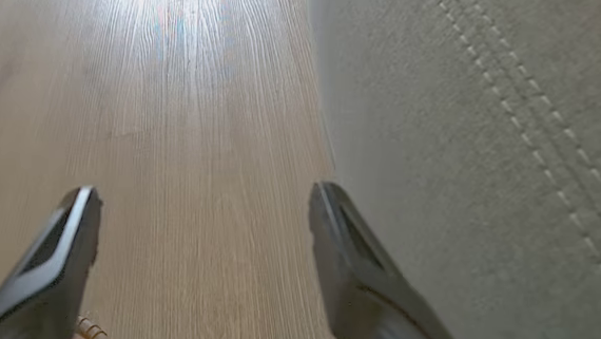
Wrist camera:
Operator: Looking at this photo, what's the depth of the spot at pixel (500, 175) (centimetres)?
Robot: 18.3 cm.
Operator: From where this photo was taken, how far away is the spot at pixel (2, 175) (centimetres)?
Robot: 63.5 cm.
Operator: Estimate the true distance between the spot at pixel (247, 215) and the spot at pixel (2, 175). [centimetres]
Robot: 34.1 cm.
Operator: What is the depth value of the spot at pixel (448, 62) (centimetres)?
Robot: 20.6 cm.
